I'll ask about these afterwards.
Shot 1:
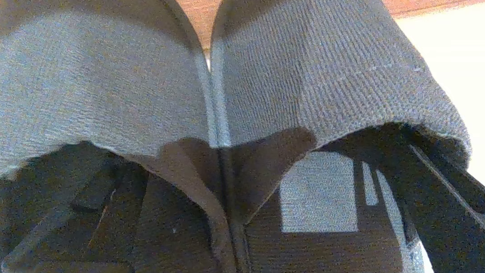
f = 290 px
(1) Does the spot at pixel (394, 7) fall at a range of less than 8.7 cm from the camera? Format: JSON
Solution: {"result": false}
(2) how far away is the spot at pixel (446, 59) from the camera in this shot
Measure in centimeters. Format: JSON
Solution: {"result_cm": 19.8}
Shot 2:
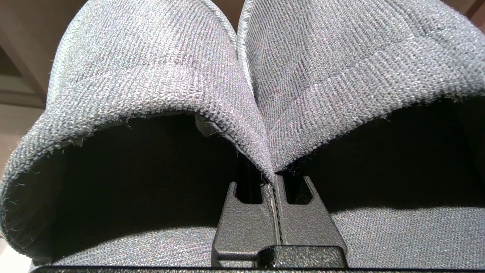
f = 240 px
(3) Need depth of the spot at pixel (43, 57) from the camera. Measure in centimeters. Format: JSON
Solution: {"result_cm": 80.3}
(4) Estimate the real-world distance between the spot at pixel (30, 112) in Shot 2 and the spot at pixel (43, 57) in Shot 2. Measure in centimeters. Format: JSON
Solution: {"result_cm": 22.0}
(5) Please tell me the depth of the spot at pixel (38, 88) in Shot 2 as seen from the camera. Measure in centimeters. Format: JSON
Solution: {"result_cm": 82.8}
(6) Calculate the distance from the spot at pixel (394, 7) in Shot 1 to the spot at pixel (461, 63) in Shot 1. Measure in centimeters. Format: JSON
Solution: {"result_cm": 6.2}
